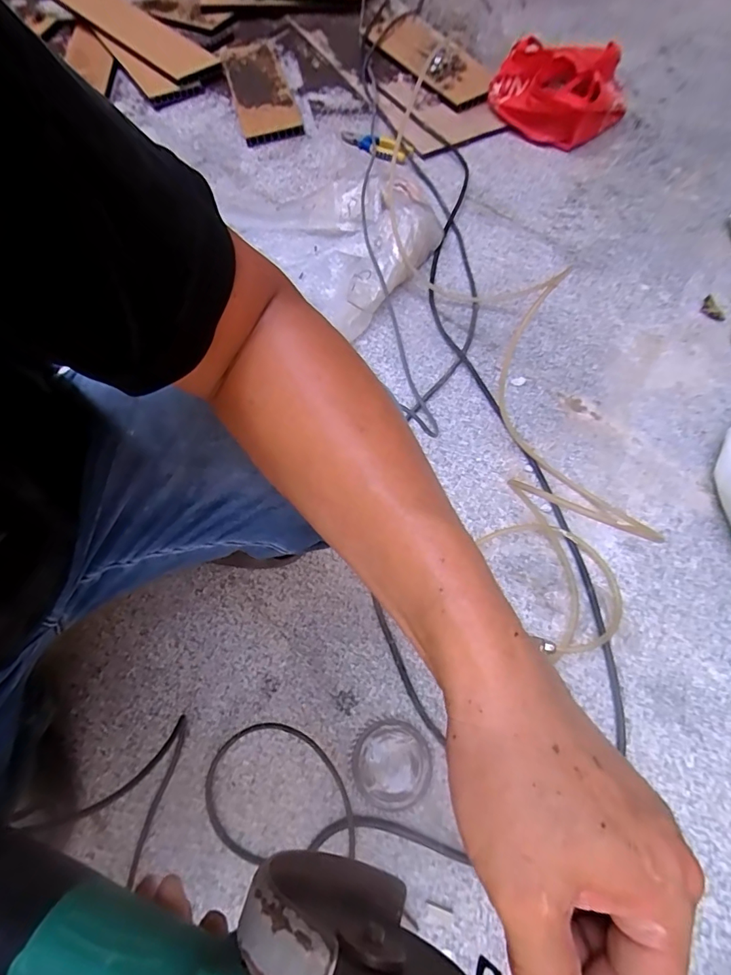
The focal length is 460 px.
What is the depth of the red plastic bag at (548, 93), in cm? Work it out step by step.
Opposite edges: (487, 100), (624, 100)
Physical span ~ 31.4 cm
Span in pixels = 624 - 487 = 137 px
Distance from the camera = focal length * physical span / span in pixels = 460 * 31.4 / 137 = 105.4 cm
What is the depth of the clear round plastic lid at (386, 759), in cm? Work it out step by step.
Opposite edges: (391, 717), (391, 812)
Physical span ~ 11.5 cm
Span in pixels = 812 - 717 = 95 px
Distance from the camera = focal length * physical span / span in pixels = 460 * 11.5 / 95 = 55.7 cm
